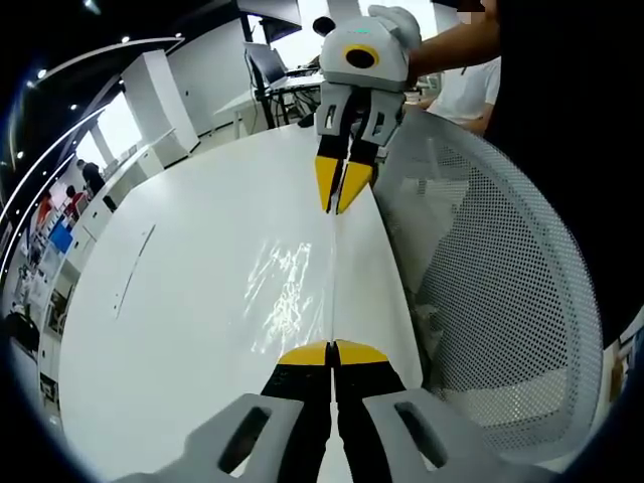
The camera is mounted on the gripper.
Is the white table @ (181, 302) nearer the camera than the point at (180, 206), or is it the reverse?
the white table @ (181, 302)
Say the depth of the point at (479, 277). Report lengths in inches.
7.0 inches
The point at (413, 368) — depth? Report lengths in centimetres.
18.3 centimetres
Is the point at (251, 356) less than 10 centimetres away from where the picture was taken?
nope
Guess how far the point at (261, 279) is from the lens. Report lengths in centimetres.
29.2 centimetres
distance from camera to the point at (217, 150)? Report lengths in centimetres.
71.7 centimetres
